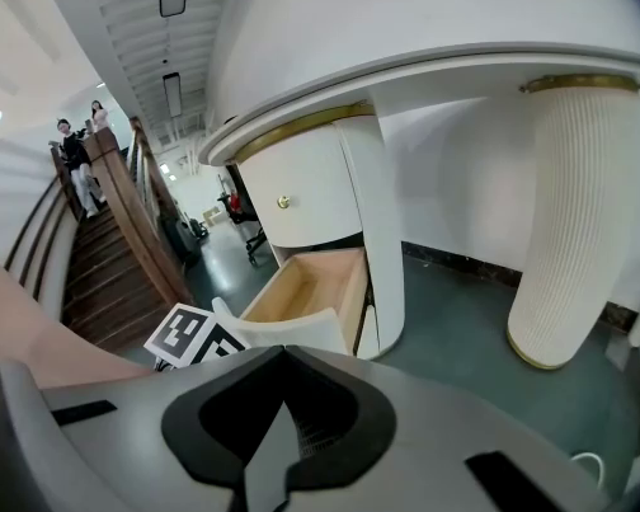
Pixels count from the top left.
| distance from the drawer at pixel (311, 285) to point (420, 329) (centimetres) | 44 |
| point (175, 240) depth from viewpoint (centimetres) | 187 |
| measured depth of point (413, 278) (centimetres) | 89 |
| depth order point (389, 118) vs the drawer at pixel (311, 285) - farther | point (389, 118) |
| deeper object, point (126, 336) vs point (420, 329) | point (126, 336) |
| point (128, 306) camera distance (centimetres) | 106 |
